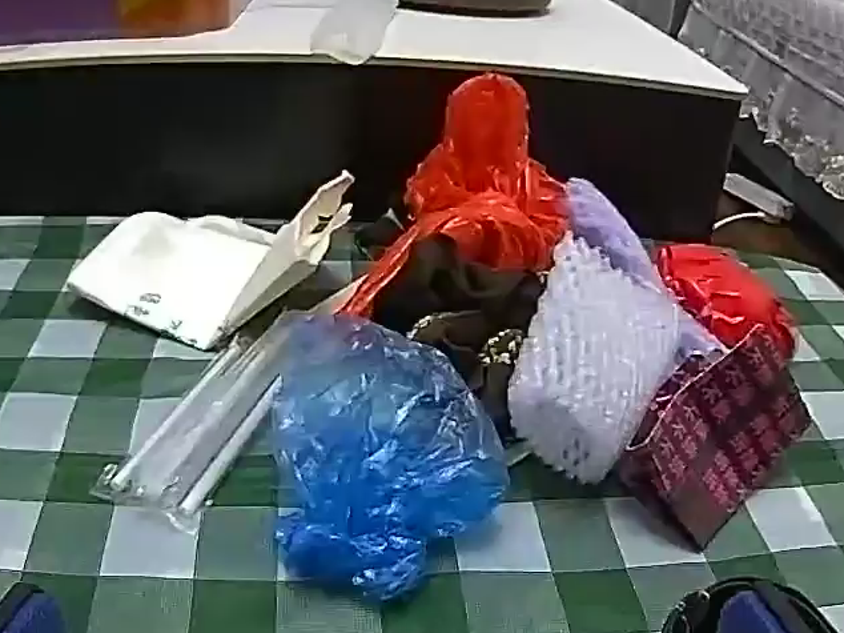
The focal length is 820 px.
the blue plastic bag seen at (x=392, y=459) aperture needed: 73 mm
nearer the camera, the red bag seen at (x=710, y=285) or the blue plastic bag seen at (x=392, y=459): The blue plastic bag
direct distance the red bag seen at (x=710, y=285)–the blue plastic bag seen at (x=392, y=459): 187 mm
